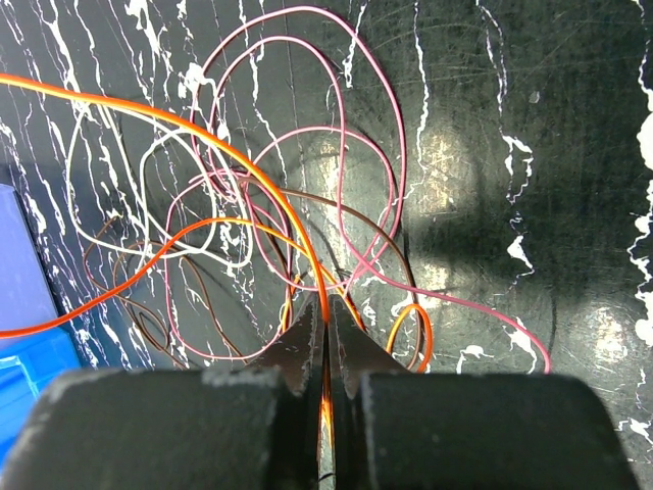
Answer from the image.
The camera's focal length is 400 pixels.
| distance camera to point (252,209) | 20.0 centimetres |
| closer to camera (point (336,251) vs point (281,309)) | point (336,251) |
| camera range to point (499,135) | 12.7 centimetres |
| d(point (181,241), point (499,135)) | 20.2 centimetres |
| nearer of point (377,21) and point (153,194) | point (377,21) |
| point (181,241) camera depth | 25.8 centimetres |
